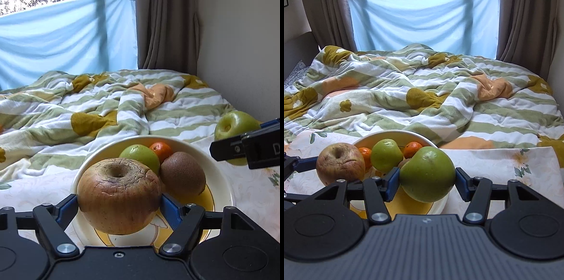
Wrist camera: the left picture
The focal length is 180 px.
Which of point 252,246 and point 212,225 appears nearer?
point 252,246

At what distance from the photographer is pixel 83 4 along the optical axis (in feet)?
3.09

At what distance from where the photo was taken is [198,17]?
1.00 meters

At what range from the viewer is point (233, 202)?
181 mm

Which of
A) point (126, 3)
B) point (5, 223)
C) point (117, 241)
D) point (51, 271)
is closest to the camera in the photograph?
point (51, 271)

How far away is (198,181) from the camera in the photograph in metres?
0.20

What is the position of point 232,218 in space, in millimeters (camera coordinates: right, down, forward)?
(55, 44, 87)

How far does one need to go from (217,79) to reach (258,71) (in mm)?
360

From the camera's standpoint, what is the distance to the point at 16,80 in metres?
1.08

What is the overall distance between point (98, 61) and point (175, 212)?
1.36m

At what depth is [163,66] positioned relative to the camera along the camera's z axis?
1277 mm

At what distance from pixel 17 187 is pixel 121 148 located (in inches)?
6.74

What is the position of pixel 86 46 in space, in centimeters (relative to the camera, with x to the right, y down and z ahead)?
(-37.2, -70.0, 115.2)

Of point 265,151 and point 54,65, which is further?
point 54,65

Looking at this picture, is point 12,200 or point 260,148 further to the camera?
point 12,200

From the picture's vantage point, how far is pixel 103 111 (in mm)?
707

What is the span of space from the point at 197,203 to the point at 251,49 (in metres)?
0.91

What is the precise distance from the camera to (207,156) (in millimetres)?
235

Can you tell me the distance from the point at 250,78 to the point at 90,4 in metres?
1.11

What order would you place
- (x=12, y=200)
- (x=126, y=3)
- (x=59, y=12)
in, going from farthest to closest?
(x=126, y=3) > (x=59, y=12) > (x=12, y=200)

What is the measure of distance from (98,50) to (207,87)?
2.704 feet

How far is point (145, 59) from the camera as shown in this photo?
4.106 ft

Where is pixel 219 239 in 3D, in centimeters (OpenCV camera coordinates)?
(3.5, 4.1, 6.2)
